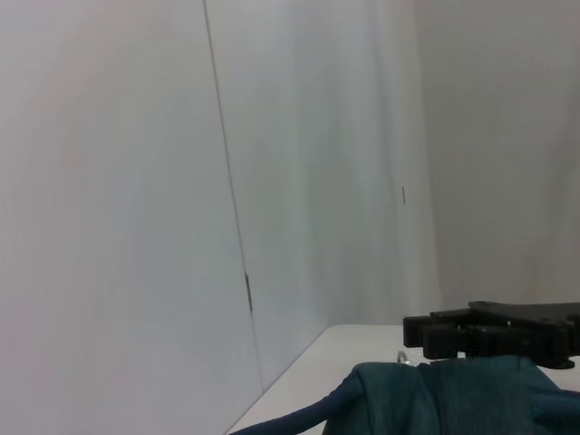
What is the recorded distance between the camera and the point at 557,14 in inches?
51.20

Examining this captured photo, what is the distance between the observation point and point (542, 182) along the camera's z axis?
138.7 cm

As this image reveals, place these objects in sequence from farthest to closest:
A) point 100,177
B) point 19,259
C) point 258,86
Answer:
point 258,86, point 100,177, point 19,259

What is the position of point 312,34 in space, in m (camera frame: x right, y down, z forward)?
(0.041, -0.267, 0.800)

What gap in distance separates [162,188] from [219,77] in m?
0.155

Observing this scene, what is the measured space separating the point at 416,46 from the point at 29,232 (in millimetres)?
1270

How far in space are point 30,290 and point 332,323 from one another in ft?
1.770

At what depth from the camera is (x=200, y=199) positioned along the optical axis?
536 mm

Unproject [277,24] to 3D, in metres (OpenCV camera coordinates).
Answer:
(-0.008, -0.249, 0.704)

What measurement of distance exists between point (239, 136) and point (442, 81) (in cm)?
100.6

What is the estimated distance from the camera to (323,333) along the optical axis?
803mm

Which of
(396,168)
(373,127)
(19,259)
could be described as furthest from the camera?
(396,168)

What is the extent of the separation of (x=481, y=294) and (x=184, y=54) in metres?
1.231

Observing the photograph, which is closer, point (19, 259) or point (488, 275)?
point (19, 259)

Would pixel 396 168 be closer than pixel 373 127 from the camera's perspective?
No

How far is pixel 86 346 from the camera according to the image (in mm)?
402

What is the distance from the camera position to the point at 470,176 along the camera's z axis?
146.8cm

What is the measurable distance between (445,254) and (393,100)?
1.771ft

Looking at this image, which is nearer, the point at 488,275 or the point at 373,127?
the point at 373,127

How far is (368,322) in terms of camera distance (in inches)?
38.64

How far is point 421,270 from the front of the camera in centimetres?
137.0

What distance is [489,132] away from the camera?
4.668ft

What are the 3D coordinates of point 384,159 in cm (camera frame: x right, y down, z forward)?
(20.3, -12.3, 111.5)
